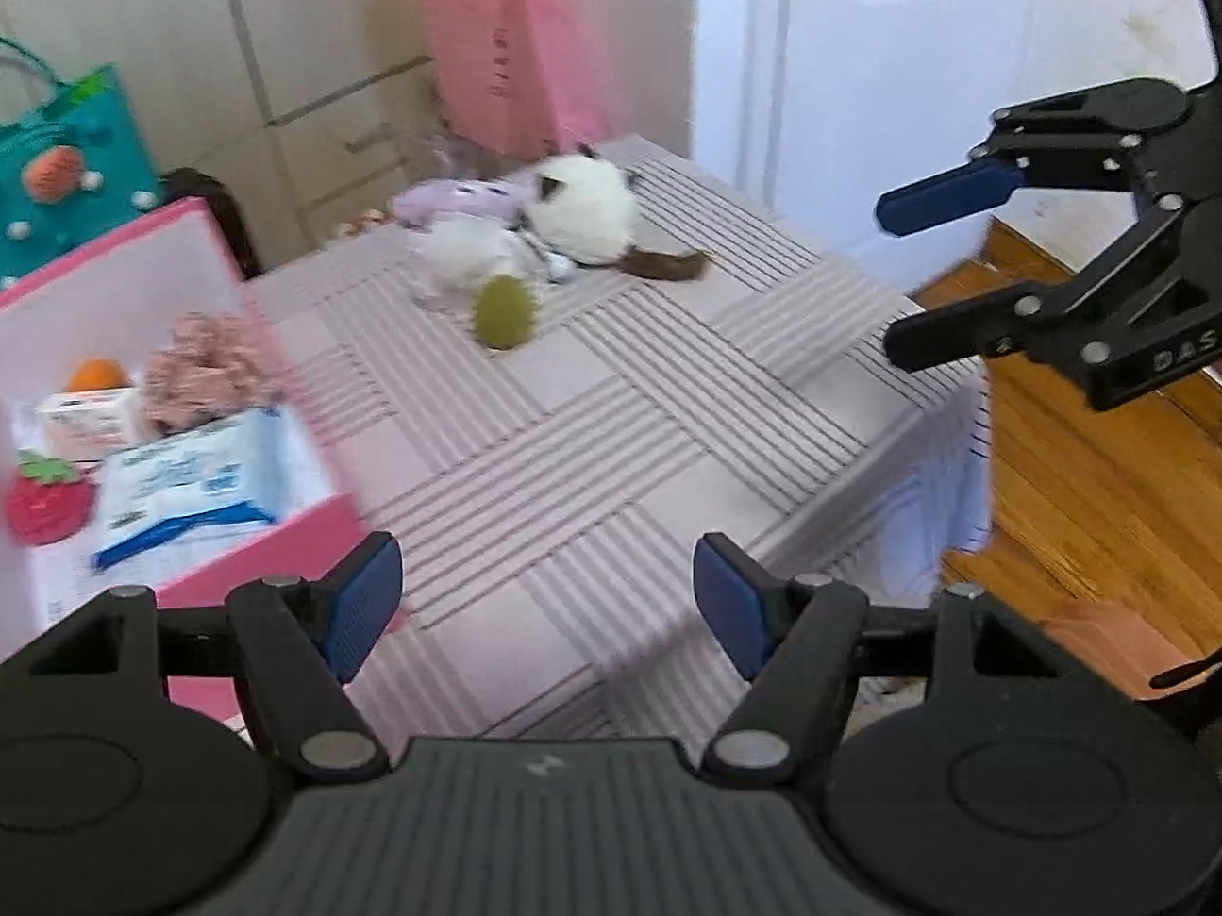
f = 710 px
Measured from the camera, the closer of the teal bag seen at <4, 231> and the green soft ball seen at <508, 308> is the green soft ball.
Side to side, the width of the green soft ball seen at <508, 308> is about 3.8 cm.
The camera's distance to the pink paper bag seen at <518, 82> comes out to 93.0 cm.
